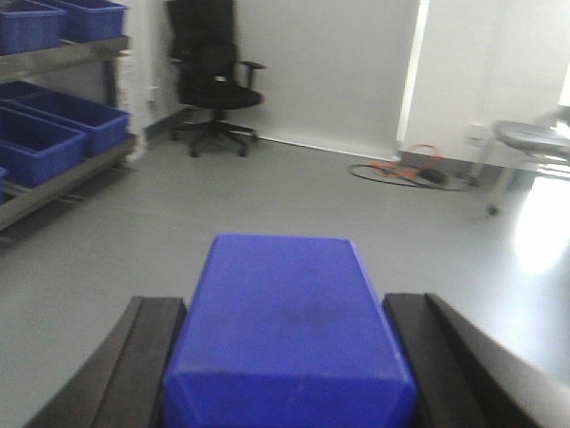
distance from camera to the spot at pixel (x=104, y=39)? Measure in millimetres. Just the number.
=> 2318
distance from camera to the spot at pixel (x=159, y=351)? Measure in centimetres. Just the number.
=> 8.8
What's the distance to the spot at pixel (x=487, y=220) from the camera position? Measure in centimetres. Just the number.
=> 253.5
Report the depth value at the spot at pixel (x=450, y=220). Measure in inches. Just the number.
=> 98.8
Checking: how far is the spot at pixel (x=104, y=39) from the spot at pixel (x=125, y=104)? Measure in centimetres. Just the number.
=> 57.0
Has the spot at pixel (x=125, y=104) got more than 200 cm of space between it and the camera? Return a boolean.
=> true
